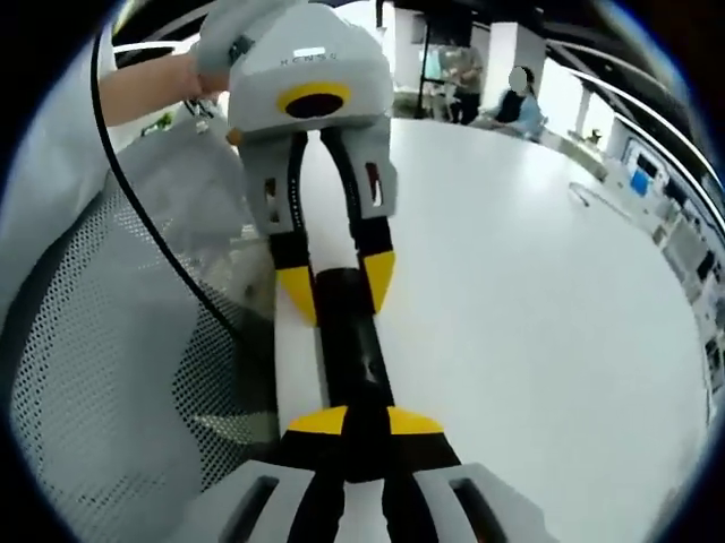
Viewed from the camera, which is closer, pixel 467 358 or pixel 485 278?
pixel 467 358

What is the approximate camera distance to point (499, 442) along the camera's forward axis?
116 millimetres

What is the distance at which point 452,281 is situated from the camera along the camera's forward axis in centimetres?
19.6

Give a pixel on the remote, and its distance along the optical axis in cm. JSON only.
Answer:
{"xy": [354, 339], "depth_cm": 14.5}

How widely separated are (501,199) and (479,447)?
0.322 m

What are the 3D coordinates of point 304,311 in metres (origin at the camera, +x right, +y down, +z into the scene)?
(-0.039, 0.012, 0.156)

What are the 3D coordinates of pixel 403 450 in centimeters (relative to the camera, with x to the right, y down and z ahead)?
(1.4, 5.3, 6.7)

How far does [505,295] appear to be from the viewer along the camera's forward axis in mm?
187

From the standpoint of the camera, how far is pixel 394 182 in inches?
5.22

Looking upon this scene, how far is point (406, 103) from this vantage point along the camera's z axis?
1.822 meters

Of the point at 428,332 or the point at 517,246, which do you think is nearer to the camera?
the point at 428,332

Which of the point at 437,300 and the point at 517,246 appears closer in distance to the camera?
the point at 437,300

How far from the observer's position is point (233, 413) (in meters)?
0.138

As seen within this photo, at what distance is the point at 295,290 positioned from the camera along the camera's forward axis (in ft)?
0.481

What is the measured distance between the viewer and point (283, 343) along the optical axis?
0.527 ft

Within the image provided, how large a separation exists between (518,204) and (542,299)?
0.610 ft

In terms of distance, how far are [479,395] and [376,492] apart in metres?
0.091

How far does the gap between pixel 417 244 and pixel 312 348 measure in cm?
13.7
